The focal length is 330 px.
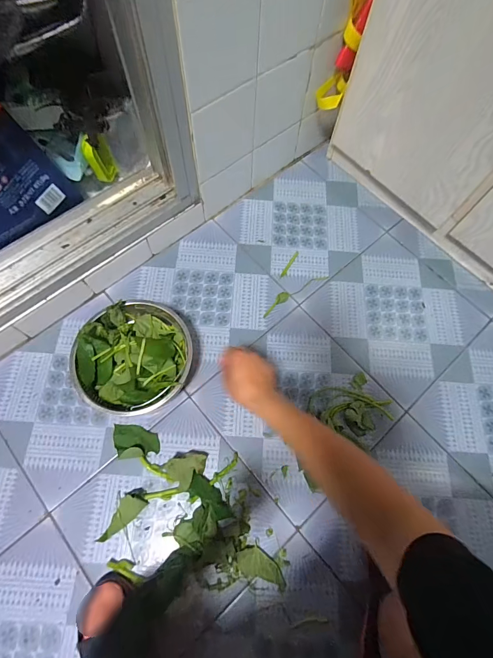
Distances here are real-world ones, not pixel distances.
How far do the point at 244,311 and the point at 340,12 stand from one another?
583 mm

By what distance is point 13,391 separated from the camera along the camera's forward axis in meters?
0.63

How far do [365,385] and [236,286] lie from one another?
1.111 feet

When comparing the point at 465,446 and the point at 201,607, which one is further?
the point at 465,446

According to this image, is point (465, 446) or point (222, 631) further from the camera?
point (465, 446)

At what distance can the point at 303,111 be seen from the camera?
2.445 feet

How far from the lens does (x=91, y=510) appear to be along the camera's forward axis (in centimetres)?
56.8

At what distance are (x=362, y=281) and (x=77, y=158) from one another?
628mm

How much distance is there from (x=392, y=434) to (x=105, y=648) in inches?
21.97

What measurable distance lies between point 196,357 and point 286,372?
0.18 m

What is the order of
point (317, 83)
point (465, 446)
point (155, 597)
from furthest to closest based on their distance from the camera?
point (317, 83), point (465, 446), point (155, 597)

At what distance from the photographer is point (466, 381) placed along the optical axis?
669 mm

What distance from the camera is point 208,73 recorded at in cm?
59.0

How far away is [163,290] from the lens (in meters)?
0.72

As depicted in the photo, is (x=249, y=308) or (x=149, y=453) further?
(x=249, y=308)

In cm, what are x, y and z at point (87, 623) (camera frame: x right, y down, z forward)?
(-23.5, 43.4, 48.7)

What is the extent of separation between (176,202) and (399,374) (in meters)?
0.58

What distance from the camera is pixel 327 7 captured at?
0.58 metres

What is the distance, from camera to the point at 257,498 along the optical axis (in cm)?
58.3

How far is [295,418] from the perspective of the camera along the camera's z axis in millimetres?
406

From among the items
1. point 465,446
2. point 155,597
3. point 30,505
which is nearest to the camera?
point 155,597

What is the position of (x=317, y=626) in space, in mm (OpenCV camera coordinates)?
(114, 474, 525)

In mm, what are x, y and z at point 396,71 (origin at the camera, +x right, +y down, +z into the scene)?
(276, -471, 606)
